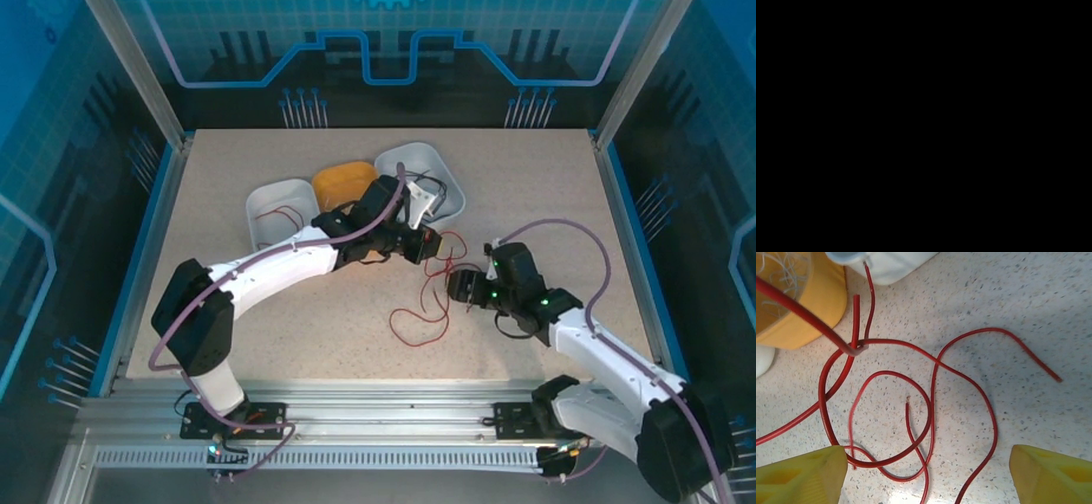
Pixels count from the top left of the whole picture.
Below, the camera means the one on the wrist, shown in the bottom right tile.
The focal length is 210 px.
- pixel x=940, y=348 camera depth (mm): 207
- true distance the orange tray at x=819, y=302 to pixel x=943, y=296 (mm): 139
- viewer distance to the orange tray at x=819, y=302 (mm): 230
